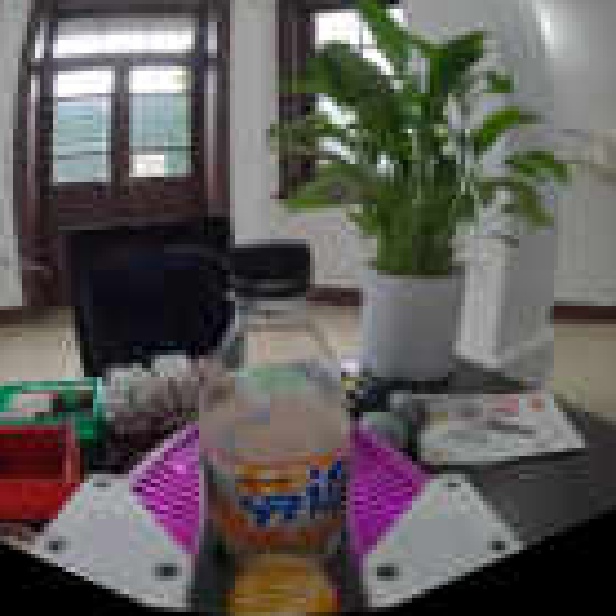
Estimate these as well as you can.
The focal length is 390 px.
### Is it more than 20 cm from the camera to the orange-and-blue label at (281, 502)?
nope

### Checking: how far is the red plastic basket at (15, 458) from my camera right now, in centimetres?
29.2

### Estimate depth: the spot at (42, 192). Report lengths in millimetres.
2727

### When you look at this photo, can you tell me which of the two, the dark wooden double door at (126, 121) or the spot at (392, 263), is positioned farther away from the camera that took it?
dark wooden double door at (126, 121)

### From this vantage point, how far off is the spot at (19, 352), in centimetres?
215.8

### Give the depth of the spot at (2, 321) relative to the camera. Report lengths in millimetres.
2660

